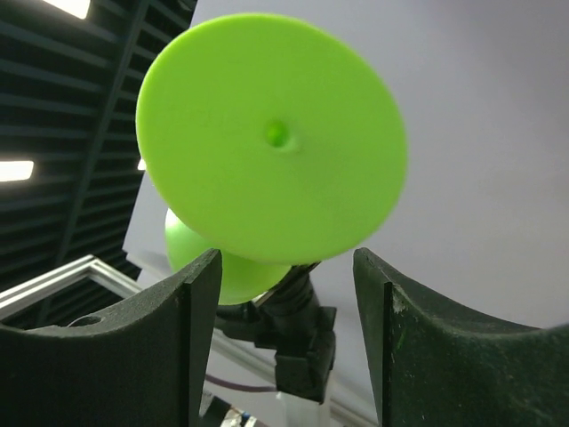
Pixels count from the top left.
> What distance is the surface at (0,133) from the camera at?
Looks like 68.3 in.
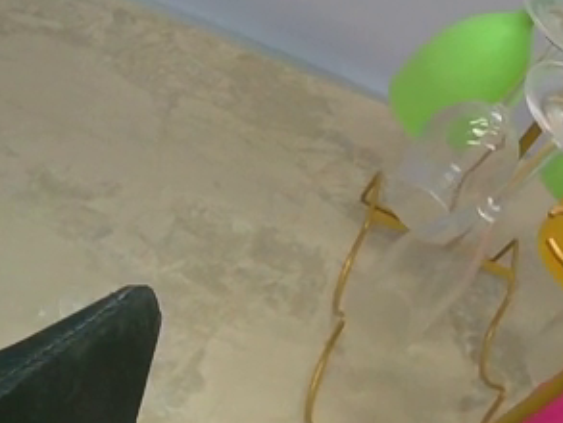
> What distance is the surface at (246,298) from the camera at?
Looks like 24.6 in.
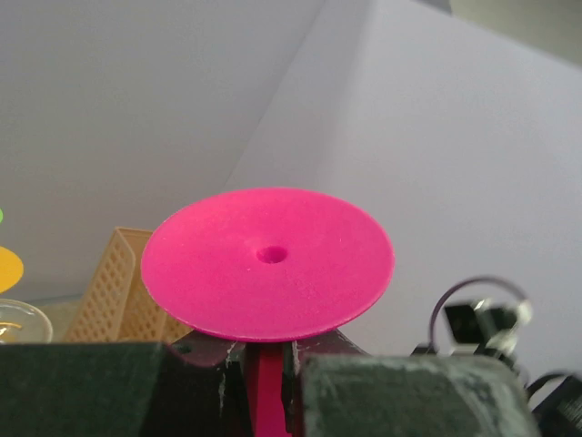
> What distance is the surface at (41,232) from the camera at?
Looks like 25.9 in.
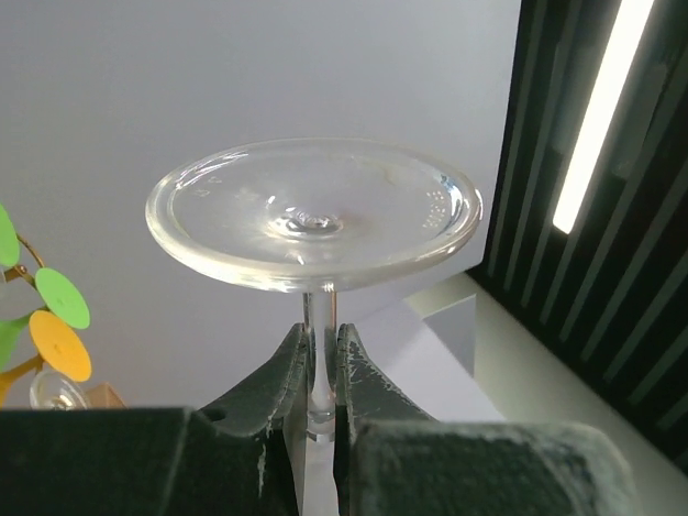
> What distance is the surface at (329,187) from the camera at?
Looks like 5.8 in.
